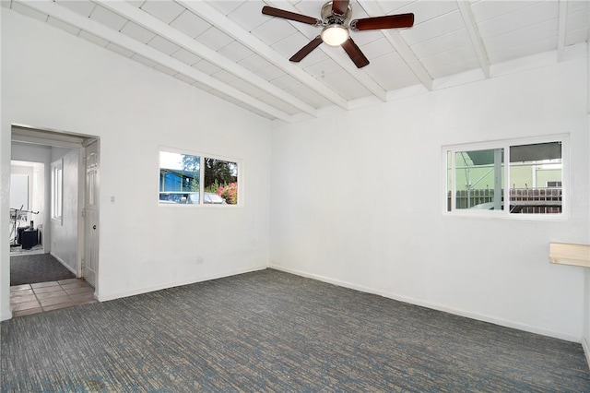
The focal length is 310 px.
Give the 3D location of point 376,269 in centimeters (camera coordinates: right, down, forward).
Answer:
(124, 111, 464)

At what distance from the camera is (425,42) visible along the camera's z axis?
3.35 m

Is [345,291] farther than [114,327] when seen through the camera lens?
Yes

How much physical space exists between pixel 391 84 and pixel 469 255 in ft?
8.20

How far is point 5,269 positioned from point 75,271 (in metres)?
2.09

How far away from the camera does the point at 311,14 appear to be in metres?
3.10

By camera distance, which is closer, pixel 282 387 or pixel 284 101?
pixel 282 387

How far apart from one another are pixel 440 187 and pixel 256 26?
9.89 ft

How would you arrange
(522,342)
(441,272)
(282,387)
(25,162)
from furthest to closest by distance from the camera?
(25,162) → (441,272) → (522,342) → (282,387)

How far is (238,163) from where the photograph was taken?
5918 millimetres

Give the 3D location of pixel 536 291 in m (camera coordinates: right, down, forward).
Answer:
(2.63, 1.04, 3.32)

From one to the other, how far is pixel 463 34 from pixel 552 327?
3207 millimetres

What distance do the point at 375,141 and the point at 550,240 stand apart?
2439 mm

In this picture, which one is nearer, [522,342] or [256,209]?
[522,342]

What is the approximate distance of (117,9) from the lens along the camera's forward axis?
320 cm

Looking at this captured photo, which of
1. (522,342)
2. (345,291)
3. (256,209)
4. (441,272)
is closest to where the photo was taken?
(522,342)

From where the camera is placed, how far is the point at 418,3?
9.15 feet

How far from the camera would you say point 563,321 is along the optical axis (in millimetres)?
3184

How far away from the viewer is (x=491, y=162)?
149 inches

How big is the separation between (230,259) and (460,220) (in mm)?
3841

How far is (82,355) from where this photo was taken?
8.95 feet

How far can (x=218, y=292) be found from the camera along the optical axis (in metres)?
4.60

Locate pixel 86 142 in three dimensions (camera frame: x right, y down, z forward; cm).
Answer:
(-334, -86, 491)
